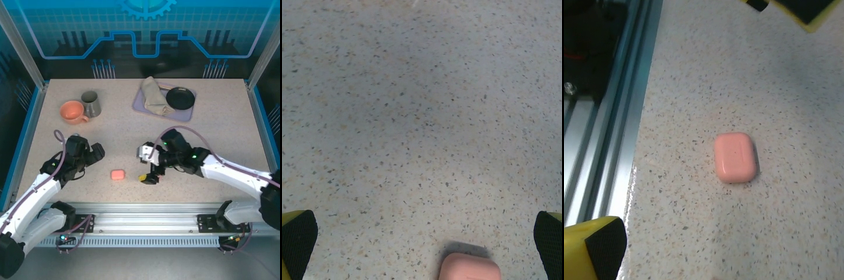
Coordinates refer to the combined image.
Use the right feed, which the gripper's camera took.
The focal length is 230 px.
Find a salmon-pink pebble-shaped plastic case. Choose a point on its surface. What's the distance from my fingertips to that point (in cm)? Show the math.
Where the fingertips would meet: pixel (735, 227), depth ≈ 9.3 cm
Salmon-pink pebble-shaped plastic case: pixel (734, 157), depth ≈ 25.0 cm
Forward = object depth − fingertip depth = 25.0 − 9.3 = 15.7 cm
Right of the fingertips ≈ 0.1 cm
Down from the fingertips ≈ -1.8 cm
Total distance = √(forward² + right² + down²) = √(15.7² + 0.1² + (-1.8)²) = 15.8 cm
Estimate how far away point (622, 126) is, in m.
0.28
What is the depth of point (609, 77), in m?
0.31
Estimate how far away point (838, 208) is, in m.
0.25
